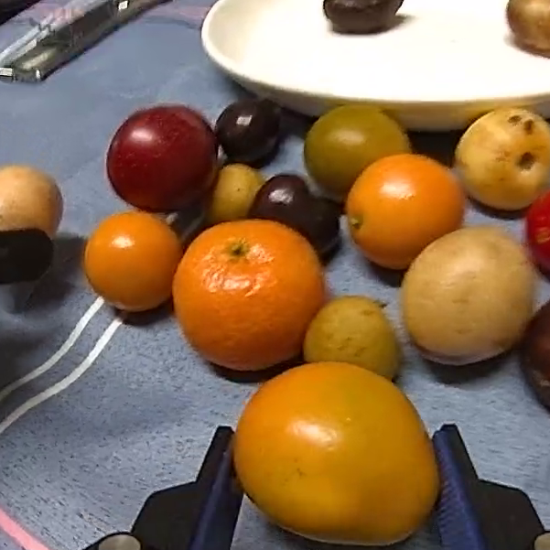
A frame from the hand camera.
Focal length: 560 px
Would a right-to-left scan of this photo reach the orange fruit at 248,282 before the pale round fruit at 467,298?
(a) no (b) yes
(a)
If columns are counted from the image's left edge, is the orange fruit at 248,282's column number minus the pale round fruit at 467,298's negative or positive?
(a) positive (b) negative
(b)
